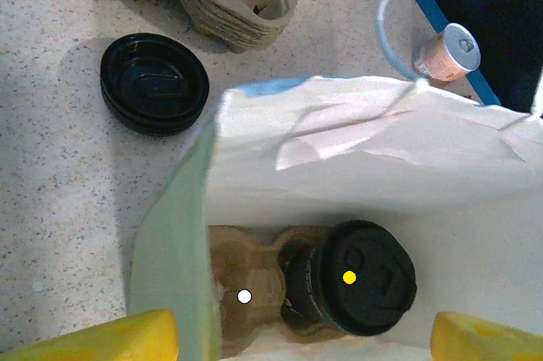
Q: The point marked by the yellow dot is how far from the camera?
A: about 263 mm
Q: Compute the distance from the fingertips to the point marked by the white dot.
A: about 207 mm
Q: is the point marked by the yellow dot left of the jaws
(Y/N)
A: N
